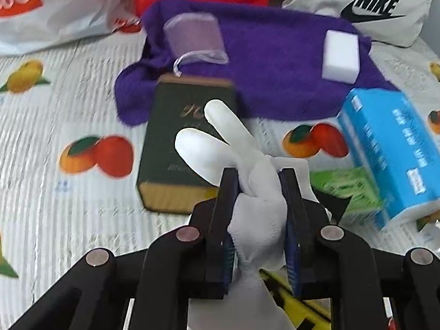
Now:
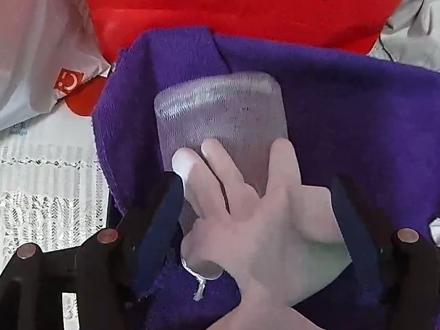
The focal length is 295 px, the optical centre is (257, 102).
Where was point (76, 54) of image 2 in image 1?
[124, 13]
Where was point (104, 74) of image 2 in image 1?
[136, 23]
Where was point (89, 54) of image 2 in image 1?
[129, 13]
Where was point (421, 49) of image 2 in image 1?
[299, 2]
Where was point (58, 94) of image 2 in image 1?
[115, 26]
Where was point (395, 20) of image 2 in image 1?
out of view
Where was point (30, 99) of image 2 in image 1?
[106, 22]
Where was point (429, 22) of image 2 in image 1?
out of view
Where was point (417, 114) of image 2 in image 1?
[300, 35]
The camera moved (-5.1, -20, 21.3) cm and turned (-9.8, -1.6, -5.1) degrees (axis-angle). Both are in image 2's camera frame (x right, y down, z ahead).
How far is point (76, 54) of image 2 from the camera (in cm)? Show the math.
Same point in image 1: (124, 13)
Lens distortion: too large to triangulate
Depth ~ 19.5 cm
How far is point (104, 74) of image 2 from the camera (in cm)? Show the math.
Same point in image 1: (136, 23)
Lens distortion: too large to triangulate
Depth ~ 20.5 cm
